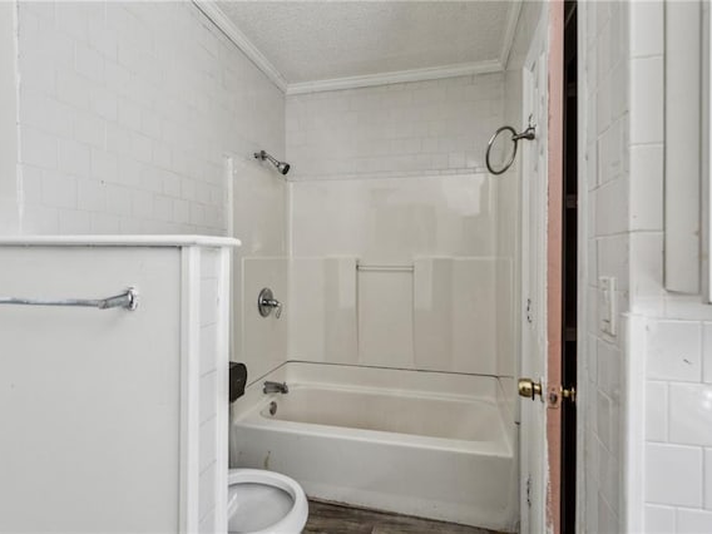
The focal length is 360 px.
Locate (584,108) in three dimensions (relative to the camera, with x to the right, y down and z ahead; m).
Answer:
(0.57, -0.39, 0.90)

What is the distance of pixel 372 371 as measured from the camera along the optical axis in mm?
2523

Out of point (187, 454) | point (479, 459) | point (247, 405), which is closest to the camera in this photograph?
point (187, 454)

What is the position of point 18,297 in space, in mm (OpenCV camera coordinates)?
(-773, 70, 831)

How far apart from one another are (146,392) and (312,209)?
2000 mm

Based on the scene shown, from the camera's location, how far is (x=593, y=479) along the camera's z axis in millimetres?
854

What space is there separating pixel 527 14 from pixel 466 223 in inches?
44.7

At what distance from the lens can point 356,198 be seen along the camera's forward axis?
2.55m

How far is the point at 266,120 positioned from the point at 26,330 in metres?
1.93

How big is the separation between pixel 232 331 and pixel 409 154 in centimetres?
161

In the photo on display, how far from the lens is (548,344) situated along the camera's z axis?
0.86 m

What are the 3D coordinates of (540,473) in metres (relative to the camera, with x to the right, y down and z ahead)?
(0.52, 0.58, 1.01)

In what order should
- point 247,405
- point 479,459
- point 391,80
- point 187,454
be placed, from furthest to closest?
point 391,80, point 247,405, point 479,459, point 187,454

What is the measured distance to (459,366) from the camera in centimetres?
237

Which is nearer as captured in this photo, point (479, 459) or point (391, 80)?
point (479, 459)

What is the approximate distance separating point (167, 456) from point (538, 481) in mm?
1044

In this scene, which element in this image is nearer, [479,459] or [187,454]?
[187,454]

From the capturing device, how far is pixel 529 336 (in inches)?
58.2

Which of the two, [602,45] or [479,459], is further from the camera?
[479,459]

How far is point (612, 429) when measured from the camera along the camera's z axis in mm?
756

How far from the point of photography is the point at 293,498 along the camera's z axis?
138 centimetres

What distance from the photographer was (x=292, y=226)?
2670 millimetres

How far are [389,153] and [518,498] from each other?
2092mm
